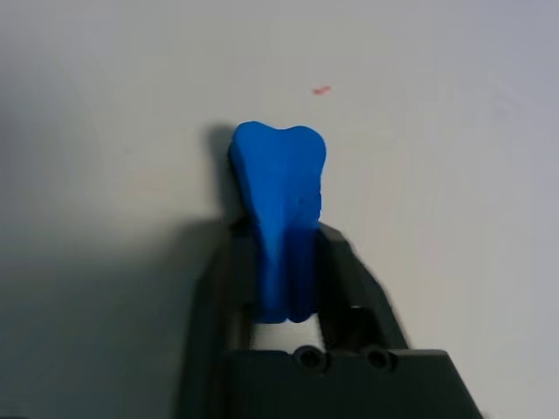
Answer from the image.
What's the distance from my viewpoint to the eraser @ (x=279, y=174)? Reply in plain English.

Along the camera's viewing axis, the eraser @ (x=279, y=174) is 12.6 centimetres out.

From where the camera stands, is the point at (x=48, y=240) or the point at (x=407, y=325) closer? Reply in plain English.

Of the point at (x=48, y=240) and the point at (x=407, y=325), the shallower in depth is the point at (x=48, y=240).

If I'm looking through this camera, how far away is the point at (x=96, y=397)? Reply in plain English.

In camera coordinates, the point at (x=96, y=397) has a depth of 12.6 centimetres.

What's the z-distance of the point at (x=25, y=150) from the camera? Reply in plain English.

The point at (x=25, y=150) has a depth from the camera of 13.6 centimetres.

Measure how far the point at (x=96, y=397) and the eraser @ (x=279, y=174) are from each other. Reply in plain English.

The segment joining the point at (x=96, y=397) and the eraser @ (x=279, y=174) has a length of 10.7 centimetres.

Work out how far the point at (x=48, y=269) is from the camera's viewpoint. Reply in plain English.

The estimated depth of the point at (x=48, y=269) from the camera is 13.0 centimetres.

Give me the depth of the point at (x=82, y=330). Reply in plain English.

The distance between the lens and the point at (x=82, y=330) is 12.9 centimetres.

